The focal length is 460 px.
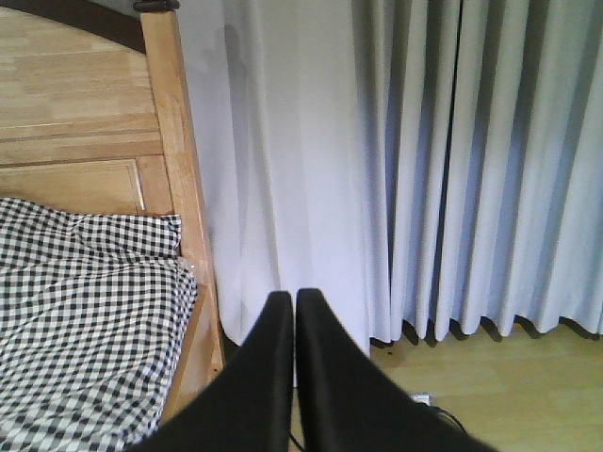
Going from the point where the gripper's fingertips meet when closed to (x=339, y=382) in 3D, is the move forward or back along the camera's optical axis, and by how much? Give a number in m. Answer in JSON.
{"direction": "back", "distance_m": 0.044}

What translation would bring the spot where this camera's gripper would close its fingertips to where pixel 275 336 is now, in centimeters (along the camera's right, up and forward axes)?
(-0.4, 0.4, -2.7)

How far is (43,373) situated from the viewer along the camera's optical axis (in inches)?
26.86

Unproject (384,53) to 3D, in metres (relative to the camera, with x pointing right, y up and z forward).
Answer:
(0.224, 0.370, 1.134)

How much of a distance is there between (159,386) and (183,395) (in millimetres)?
117

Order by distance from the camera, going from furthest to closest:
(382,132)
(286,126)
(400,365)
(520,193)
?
1. (400,365)
2. (520,193)
3. (382,132)
4. (286,126)

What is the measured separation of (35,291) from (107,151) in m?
0.32

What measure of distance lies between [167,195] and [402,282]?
77.0cm

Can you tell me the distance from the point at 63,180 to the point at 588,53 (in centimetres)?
130.1

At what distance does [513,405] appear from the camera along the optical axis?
124.9 cm

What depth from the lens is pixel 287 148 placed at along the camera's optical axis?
43.83 inches

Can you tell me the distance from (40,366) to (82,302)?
0.562 feet

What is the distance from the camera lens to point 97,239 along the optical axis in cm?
101.5

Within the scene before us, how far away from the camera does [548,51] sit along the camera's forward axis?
1.16m

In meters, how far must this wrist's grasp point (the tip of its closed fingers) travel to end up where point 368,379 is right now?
0.04

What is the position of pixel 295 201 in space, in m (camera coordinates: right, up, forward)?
(0.008, 0.013, 1.181)

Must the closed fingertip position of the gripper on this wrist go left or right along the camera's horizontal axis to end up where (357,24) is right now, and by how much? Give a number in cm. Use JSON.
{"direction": "right", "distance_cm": 15.3}

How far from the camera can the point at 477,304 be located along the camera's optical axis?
1.43 m

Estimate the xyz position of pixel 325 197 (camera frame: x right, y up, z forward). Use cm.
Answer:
(8.4, 2.3, 117.7)

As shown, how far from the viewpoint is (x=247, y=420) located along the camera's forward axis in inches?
2.59

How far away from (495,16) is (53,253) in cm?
114.9

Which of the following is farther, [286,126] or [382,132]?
[382,132]

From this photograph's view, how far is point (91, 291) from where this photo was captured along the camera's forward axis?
87.6 centimetres

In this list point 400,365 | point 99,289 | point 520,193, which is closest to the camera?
point 99,289

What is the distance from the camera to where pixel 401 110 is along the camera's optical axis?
1.19m

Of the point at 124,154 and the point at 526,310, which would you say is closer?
the point at 124,154

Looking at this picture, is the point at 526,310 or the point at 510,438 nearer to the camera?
the point at 510,438
